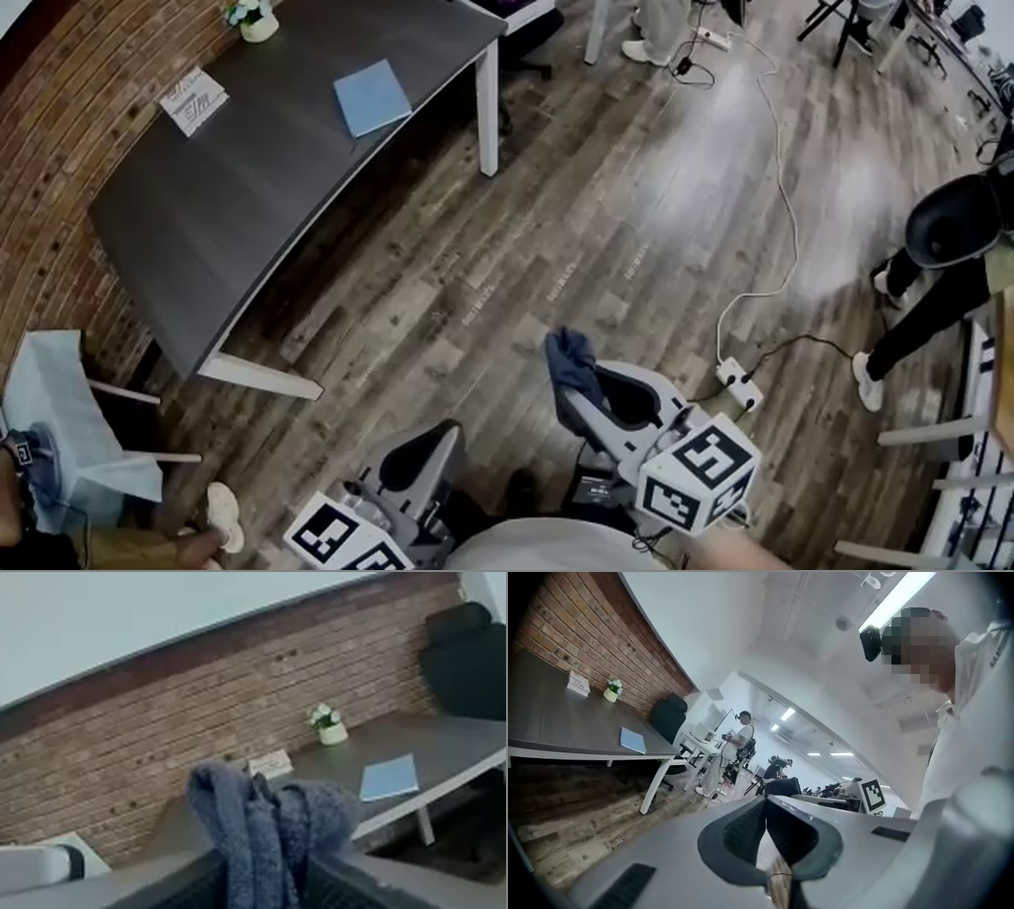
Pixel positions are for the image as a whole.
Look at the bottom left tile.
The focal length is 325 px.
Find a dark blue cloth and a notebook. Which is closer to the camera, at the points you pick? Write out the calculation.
Dark blue cloth: at (260, 892), depth ≈ 9.5 cm
Notebook: at (390, 780), depth ≈ 82.1 cm
Depths: 9.5 < 82.1
Answer: dark blue cloth
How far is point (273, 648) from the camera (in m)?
1.52
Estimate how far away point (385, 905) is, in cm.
6.7
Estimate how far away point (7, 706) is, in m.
1.26
